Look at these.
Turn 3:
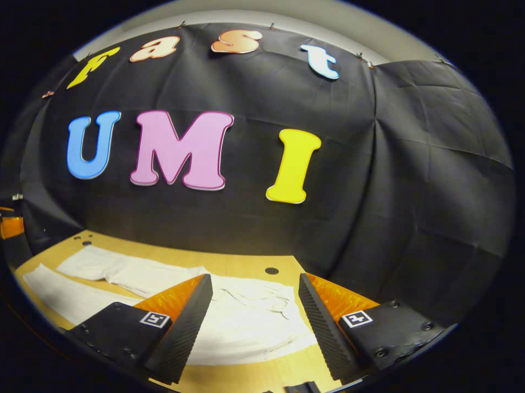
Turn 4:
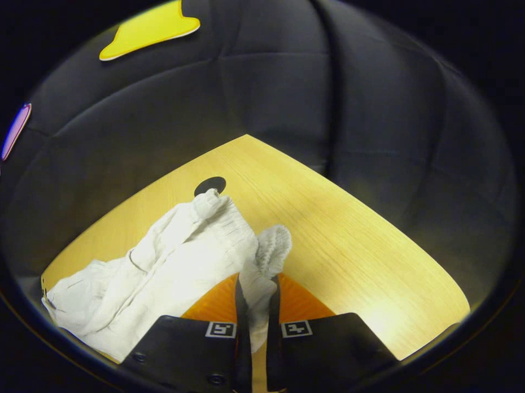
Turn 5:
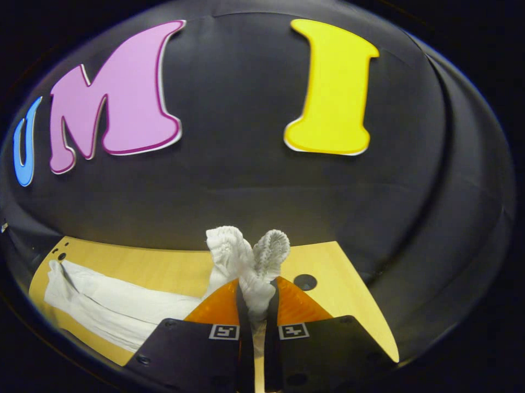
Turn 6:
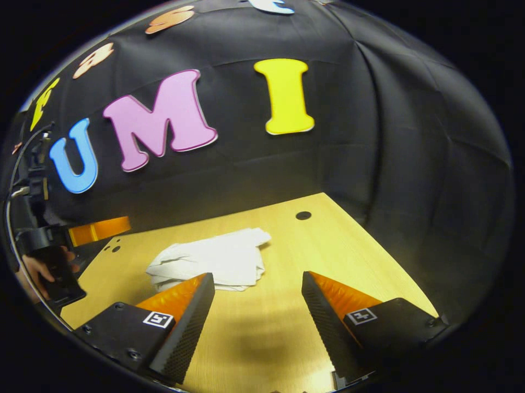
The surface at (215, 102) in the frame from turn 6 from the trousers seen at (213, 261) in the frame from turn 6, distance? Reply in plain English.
Looks like 20.9 inches.
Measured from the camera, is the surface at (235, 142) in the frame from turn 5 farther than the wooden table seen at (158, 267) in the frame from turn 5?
no
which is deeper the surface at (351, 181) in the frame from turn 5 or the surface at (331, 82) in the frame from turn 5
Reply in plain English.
The surface at (351, 181) in the frame from turn 5, I'd say.
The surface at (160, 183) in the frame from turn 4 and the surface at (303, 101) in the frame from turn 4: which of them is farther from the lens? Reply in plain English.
The surface at (303, 101) in the frame from turn 4, it's more distant.
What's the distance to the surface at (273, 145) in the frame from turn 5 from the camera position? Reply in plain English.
Close to 11.4 inches.
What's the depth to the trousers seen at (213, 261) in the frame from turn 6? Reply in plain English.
Estimated at 16.7 inches.
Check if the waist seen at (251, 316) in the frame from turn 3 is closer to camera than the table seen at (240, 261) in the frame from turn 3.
yes
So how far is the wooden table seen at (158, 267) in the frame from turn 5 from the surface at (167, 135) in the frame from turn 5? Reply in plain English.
Roughly 13.7 inches.
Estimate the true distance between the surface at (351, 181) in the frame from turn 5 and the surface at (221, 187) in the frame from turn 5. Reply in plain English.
roughly 11.3 inches
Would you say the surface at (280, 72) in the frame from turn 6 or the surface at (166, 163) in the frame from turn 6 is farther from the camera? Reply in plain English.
The surface at (166, 163) in the frame from turn 6 is further.
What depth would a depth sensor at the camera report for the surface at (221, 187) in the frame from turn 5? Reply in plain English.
12.8 inches.
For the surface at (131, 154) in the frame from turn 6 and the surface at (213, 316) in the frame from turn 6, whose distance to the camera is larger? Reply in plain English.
The surface at (131, 154) in the frame from turn 6 sits farther back.
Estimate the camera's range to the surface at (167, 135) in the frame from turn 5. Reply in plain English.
It's about 9.5 inches away.
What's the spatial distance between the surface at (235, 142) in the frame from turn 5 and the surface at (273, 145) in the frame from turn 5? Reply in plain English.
I'd say 2.7 inches.
